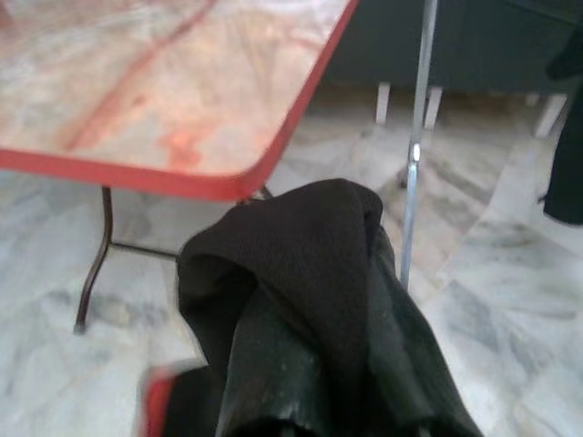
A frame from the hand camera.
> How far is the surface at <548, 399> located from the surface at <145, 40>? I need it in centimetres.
98.4 centimetres.
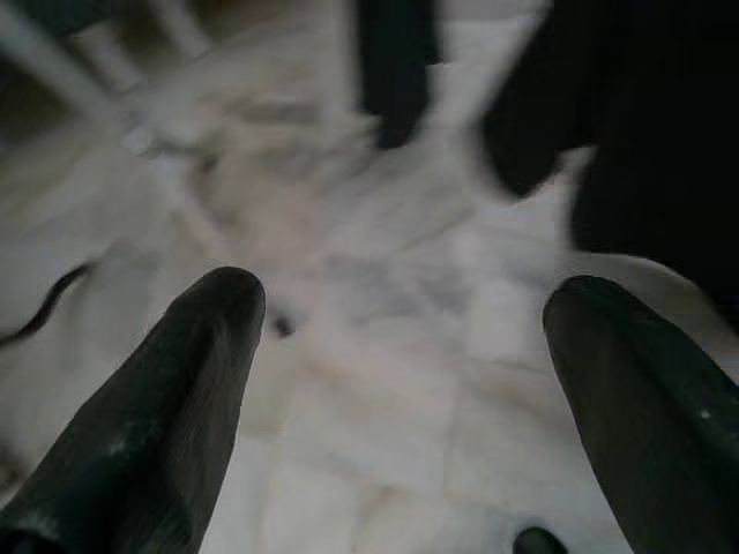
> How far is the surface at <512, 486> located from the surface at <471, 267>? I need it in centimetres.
35.2 centimetres.
